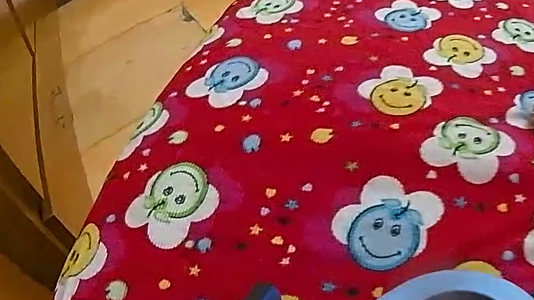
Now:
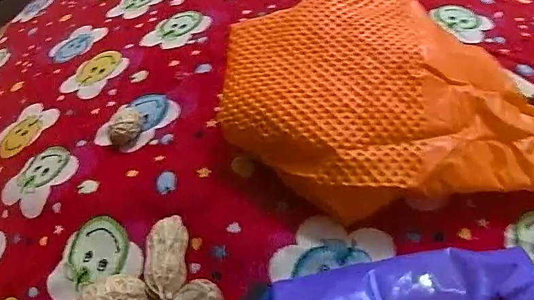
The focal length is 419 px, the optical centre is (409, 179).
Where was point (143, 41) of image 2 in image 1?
[495, 36]
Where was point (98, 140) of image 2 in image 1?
[511, 121]
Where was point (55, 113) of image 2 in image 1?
[436, 82]
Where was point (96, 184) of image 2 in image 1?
out of view
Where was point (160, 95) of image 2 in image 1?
out of view
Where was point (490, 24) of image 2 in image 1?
out of view
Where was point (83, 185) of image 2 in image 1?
out of view
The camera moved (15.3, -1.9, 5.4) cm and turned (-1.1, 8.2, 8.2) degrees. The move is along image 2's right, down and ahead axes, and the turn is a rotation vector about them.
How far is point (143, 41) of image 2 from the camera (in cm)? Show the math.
Match in image 1: (495, 36)
Lens distortion: too large to triangulate
Estimated depth ≈ 19.0 cm
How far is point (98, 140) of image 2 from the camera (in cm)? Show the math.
Match in image 1: (511, 121)
Lens distortion: too large to triangulate
Estimated depth ≈ 14.6 cm
